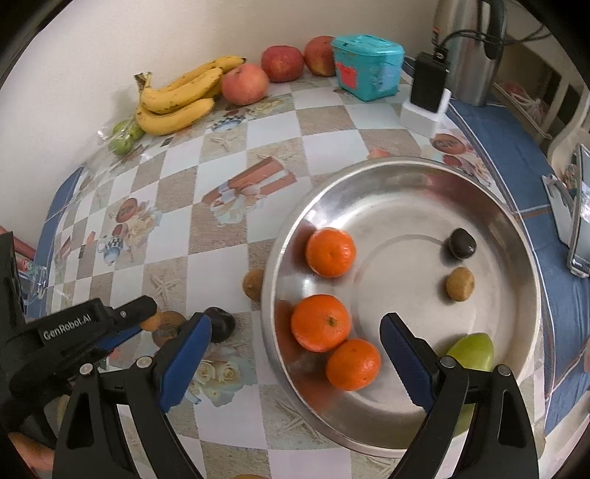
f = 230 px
**Question:** Distance, the surface at x=469, y=252 to the surface at x=443, y=148, in inches? Round it. Leave out the unit.
**Answer:** 6

**Question:** Is the surface at x=443, y=148 further back in the scene than the surface at x=336, y=199? (yes/no)
**Answer:** Yes

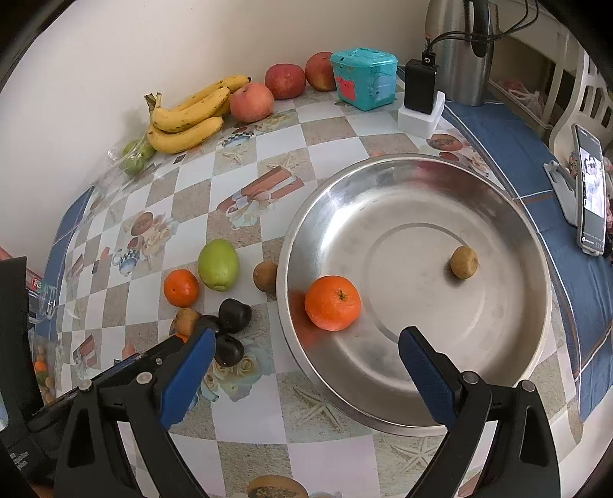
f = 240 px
**Question:** Distance, the surface at x=405, y=163 to the surface at x=243, y=93, in inches? Round it. Leave out the unit.
**Answer:** 11

**Question:** Is the surface at x=405, y=163 further back in the scene than the surface at x=255, y=431? (yes/no)
**Answer:** Yes

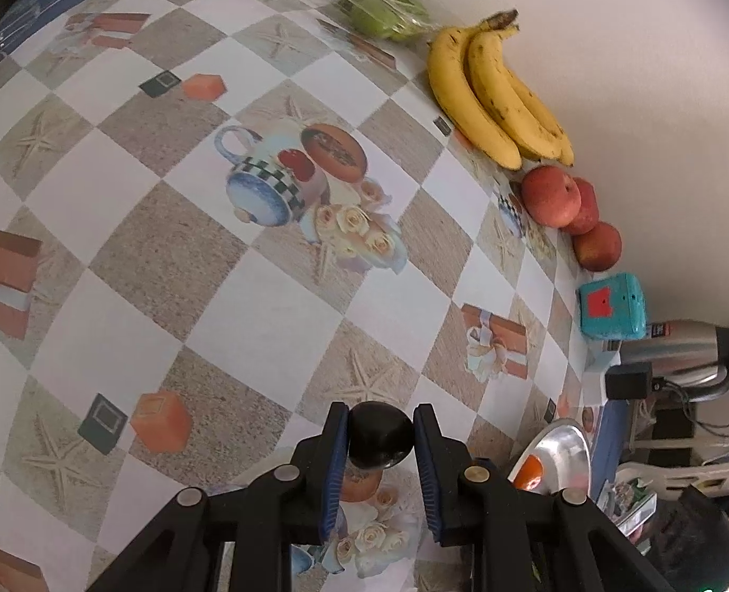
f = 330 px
**Question:** Distance, the surface at x=157, y=417 to the surface at x=512, y=236, in inches? Round it. Leave out the unit.
**Answer:** 13

**Question:** Is the surface at x=417, y=106 further back in the scene than the surface at x=157, y=417? (yes/no)
**Answer:** Yes

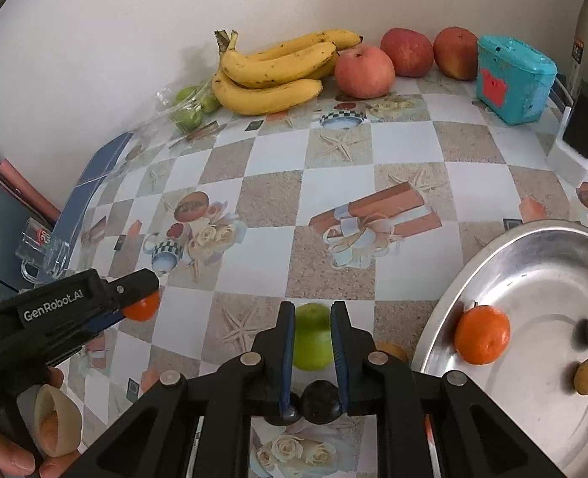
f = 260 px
**Question:** Distance, the surface at x=440, y=311 to the surface at x=176, y=143, in inches? Round it. Leave out the unit.
**Answer:** 16

**Question:** Is the surface at x=450, y=296 further back in the scene than the surface at x=417, y=93? (yes/no)
**Answer:** No

